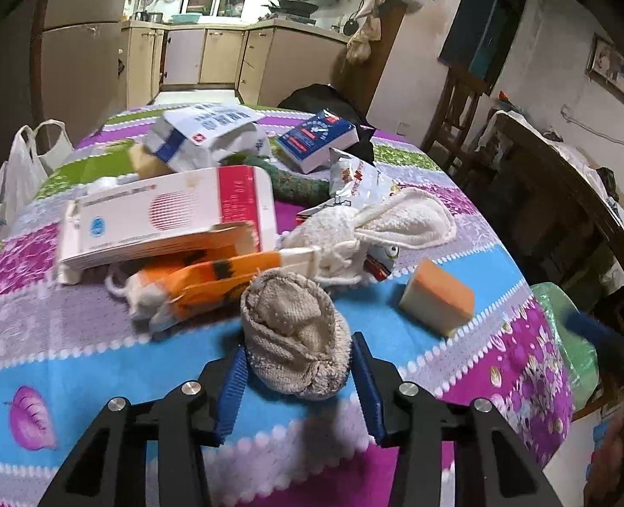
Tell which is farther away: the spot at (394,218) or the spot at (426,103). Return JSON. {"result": "spot at (426,103)"}
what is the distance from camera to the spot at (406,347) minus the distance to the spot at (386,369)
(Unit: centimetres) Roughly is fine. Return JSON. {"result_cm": 7}
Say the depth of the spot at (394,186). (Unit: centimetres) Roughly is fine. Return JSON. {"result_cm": 19}
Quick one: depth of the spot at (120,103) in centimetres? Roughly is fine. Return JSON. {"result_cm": 102}
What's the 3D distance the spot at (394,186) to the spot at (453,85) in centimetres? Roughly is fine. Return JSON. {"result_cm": 178}
